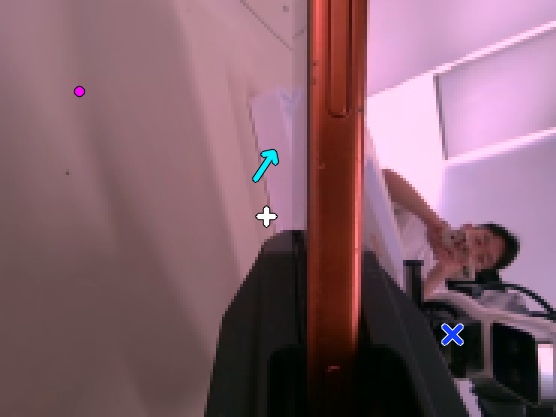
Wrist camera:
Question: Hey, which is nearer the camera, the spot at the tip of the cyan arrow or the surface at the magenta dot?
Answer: surface at the magenta dot

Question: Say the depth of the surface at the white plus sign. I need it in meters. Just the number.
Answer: 0.203

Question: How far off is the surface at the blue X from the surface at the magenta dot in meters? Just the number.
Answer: 0.266

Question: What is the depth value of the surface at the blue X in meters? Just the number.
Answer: 0.245

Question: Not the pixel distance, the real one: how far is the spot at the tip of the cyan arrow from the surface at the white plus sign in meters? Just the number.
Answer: 0.050

